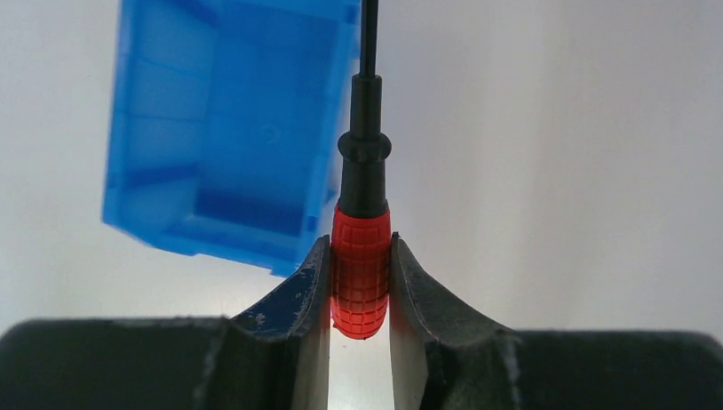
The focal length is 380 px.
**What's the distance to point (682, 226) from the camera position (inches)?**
~13.6 inches.

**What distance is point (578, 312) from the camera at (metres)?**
~0.368 metres.

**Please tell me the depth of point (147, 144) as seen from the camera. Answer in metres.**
~0.287 metres.

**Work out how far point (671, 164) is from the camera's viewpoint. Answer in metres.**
~0.338 metres.

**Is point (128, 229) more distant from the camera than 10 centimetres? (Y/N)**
Y.

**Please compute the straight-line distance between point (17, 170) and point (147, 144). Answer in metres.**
~0.210 metres.

